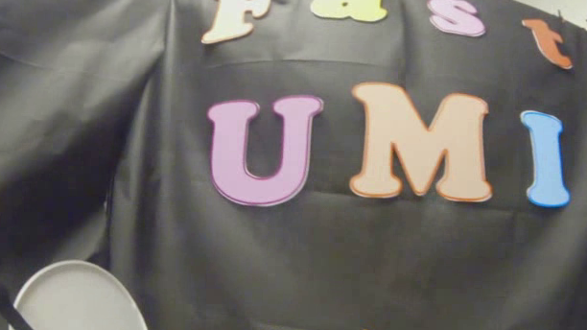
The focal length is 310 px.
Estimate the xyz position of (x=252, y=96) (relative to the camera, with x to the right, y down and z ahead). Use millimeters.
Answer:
(-111, -216, 833)

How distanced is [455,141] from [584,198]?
427 millimetres

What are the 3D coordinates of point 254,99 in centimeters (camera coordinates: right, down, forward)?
(-10.5, -20.5, 82.8)

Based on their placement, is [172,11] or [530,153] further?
[172,11]

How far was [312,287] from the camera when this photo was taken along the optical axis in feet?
2.058

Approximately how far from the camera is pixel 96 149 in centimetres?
70.5

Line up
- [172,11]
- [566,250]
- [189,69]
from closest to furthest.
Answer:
[566,250] < [189,69] < [172,11]

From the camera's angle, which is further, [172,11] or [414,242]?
[172,11]

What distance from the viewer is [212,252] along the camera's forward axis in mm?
704

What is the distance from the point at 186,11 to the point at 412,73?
2.894 feet

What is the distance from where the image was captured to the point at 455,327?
1.734ft

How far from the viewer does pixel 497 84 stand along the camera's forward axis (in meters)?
0.724

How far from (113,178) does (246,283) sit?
1.616 feet

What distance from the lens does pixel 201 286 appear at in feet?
2.223

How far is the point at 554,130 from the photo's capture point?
650 mm

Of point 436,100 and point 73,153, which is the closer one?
point 73,153

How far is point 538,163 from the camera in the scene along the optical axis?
629 millimetres

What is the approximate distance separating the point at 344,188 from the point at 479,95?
47.1 cm

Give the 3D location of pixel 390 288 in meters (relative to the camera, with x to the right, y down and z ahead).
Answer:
(0.206, 0.295, 0.593)

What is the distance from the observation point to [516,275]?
1.780 feet

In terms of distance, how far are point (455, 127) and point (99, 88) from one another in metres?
0.917

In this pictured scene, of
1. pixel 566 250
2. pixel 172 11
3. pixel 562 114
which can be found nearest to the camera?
pixel 566 250

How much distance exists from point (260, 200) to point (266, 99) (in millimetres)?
308
